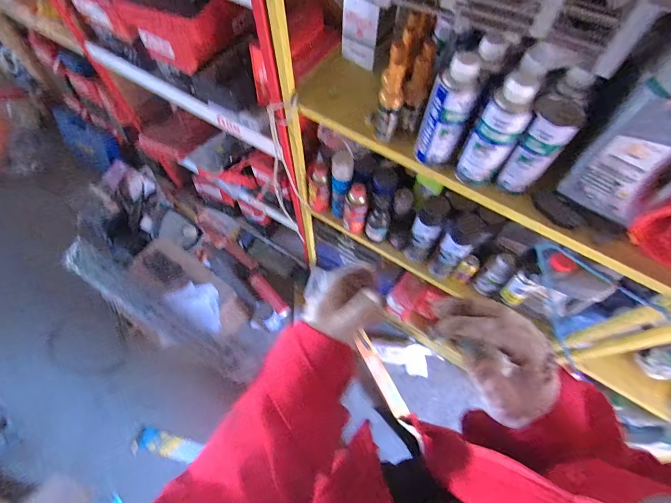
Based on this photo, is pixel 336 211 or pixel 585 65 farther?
pixel 336 211

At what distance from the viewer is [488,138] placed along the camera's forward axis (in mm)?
533

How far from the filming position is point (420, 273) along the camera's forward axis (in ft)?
3.229

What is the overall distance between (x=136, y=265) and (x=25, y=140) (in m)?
1.162

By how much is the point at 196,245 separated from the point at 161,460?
824 mm

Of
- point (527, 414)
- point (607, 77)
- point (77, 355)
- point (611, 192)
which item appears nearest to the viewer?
point (527, 414)

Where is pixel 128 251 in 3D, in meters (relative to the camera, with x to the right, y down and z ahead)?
(-0.848, -0.002, 1.439)

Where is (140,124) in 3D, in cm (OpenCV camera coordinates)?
(-72.0, -46.8, 129.6)

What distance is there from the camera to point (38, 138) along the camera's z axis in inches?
71.00

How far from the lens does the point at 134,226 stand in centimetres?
146.1

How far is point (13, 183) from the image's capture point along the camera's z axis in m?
1.818

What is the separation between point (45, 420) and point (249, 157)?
1226 millimetres

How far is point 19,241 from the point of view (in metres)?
1.764

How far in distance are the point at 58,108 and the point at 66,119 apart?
9.3 cm

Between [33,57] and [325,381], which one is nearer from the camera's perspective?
[325,381]

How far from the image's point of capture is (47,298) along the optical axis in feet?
5.458

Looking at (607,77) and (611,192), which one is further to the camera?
(611,192)

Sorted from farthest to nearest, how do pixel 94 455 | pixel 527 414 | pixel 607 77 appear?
pixel 94 455 → pixel 607 77 → pixel 527 414

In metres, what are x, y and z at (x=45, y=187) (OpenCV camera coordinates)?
(-1.549, -0.340, 1.872)

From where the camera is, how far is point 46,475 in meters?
1.144

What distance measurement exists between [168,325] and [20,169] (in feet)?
4.587

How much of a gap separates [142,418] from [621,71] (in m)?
1.617

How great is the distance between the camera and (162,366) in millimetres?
1422
